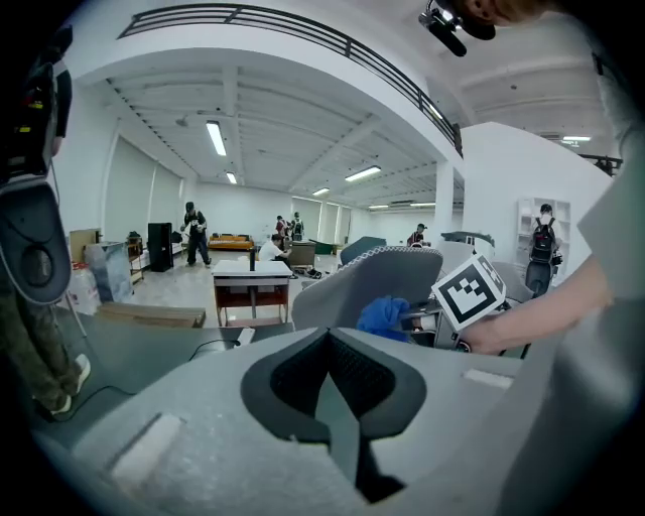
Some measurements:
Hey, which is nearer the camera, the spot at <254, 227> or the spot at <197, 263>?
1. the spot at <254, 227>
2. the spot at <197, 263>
2
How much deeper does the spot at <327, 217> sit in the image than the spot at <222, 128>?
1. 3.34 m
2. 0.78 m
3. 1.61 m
1
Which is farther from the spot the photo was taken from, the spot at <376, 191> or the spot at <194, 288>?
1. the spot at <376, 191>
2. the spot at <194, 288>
1
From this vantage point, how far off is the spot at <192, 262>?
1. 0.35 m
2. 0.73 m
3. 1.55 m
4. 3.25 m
4
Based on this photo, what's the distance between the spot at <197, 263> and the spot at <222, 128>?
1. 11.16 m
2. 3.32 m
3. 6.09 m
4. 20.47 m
2
